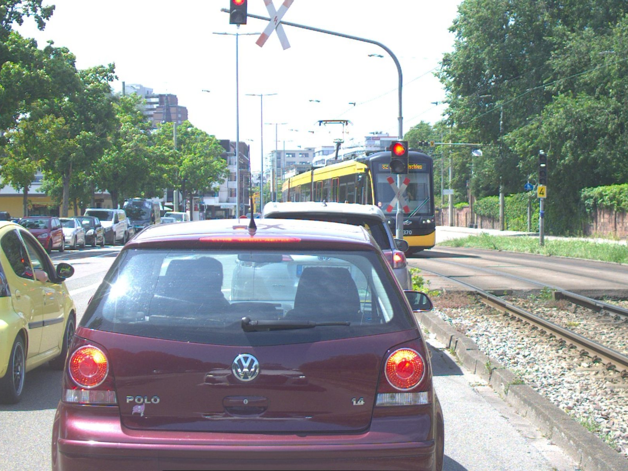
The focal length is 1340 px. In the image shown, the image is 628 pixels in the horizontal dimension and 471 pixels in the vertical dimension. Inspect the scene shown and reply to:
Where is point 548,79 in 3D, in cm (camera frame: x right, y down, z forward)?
(1284, -846, 7354)

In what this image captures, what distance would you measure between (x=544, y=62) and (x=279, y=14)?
44.8 metres

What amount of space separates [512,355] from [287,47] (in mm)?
16564

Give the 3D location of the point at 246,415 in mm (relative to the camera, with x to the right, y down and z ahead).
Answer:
(-259, 687, 5157)

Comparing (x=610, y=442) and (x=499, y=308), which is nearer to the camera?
(x=610, y=442)

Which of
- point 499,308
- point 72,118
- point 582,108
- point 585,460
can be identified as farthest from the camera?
point 582,108

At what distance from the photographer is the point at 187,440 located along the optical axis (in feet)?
17.0

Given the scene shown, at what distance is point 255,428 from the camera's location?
517 cm

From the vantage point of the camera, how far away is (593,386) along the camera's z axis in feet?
39.2

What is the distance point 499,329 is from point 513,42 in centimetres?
5645

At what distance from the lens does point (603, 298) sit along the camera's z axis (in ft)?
79.4

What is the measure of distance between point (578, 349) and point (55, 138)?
50.5 metres

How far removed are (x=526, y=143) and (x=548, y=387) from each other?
59251 millimetres

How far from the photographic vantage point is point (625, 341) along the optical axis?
16481 mm

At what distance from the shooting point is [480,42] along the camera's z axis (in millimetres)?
74687

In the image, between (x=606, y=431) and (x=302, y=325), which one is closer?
(x=302, y=325)

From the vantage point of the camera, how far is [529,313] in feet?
63.7

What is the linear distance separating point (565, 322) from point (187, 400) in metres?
14.7

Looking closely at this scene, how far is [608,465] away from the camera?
7859 mm

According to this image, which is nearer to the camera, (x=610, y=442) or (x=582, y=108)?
(x=610, y=442)

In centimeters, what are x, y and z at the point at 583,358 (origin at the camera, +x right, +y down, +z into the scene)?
(288, 130, 1437)

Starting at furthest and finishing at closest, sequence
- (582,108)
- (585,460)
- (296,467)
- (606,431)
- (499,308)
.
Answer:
(582,108)
(499,308)
(606,431)
(585,460)
(296,467)

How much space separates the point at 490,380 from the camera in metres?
12.7
